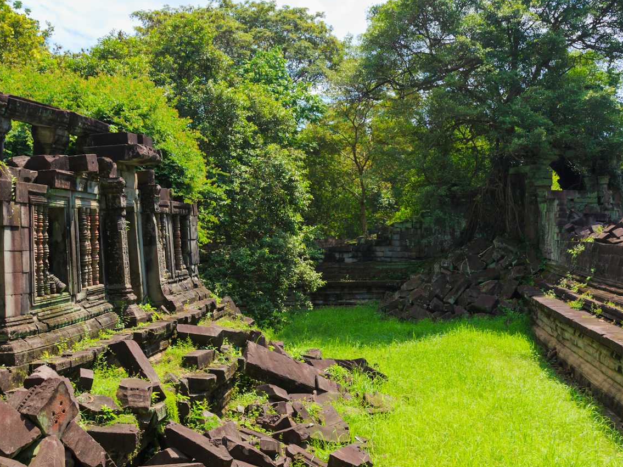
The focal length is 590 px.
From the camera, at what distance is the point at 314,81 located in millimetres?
28767

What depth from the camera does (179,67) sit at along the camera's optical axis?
18.9 metres

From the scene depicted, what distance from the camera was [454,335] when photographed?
12.2 meters

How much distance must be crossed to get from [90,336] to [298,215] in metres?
8.25

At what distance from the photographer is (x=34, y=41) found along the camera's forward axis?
2129 cm

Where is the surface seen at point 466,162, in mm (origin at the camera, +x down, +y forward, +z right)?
(-2346, 19845, 5159)

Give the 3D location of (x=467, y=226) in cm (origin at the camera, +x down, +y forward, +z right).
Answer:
(-20, 1905, 502)

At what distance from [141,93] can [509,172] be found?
10.8m

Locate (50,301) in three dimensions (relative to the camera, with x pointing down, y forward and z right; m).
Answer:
(0.72, 6.15, -2.76)

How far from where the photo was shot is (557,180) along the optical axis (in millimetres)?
17224

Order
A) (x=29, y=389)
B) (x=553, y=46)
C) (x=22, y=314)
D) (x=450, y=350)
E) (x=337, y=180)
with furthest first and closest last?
1. (x=337, y=180)
2. (x=553, y=46)
3. (x=450, y=350)
4. (x=22, y=314)
5. (x=29, y=389)

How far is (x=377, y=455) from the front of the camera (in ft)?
18.8

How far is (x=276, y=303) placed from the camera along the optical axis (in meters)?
13.2

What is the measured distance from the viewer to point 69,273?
22.0ft

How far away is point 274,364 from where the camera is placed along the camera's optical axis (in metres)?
7.33

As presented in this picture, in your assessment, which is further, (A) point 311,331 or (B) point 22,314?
(A) point 311,331

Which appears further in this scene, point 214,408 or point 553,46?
point 553,46

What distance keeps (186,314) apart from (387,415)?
3.58 meters

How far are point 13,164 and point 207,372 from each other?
10.6 ft

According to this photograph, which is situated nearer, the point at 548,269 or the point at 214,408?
the point at 214,408

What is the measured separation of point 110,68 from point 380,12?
8.43m

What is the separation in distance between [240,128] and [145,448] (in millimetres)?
12466

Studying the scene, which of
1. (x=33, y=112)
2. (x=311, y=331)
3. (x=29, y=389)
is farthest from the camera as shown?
(x=311, y=331)
